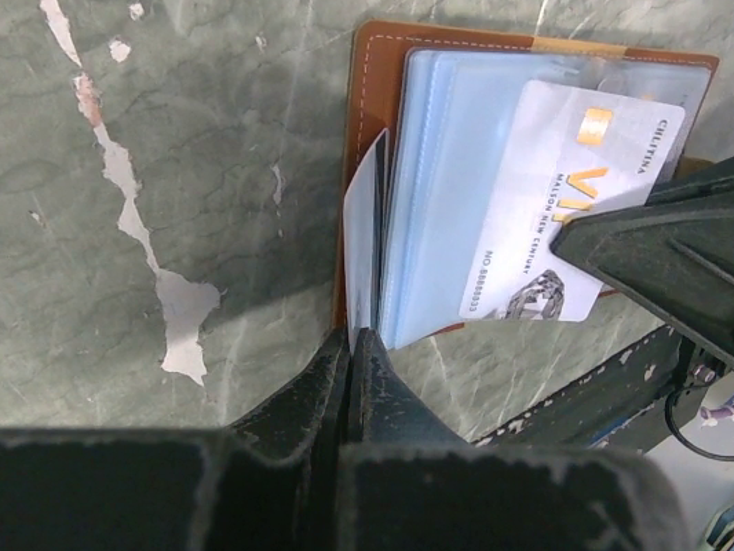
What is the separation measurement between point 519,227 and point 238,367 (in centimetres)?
10.1

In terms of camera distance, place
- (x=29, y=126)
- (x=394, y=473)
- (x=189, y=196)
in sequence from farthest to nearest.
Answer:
(x=189, y=196)
(x=29, y=126)
(x=394, y=473)

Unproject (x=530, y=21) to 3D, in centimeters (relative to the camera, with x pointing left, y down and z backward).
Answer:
(-5.0, -7.7, -16.2)

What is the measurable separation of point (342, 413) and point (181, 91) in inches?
3.18

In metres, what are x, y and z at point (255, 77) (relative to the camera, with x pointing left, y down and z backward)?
(0.026, -0.047, -0.128)

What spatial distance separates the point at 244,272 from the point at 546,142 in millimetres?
99

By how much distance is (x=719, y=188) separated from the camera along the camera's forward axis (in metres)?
0.176

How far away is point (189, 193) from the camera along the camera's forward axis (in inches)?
5.22

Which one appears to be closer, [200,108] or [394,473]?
[394,473]

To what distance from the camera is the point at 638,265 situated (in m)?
0.180

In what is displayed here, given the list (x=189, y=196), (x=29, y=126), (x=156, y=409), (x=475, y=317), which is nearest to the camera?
(x=29, y=126)

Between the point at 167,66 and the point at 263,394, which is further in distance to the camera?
the point at 263,394

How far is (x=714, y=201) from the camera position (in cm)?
16.7

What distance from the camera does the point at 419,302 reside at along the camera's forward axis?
0.173m

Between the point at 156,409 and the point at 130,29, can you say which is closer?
the point at 130,29

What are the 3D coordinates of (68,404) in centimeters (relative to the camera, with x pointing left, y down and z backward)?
(7.8, 3.4, -14.1)

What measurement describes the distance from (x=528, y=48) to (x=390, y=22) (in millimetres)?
52

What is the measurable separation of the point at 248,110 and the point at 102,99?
3.2 cm

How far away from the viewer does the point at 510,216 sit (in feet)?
0.575

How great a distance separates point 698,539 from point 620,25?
0.663m

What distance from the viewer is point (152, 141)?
12.3cm

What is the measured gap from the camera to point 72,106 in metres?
0.112

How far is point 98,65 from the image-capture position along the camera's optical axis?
11.1 cm
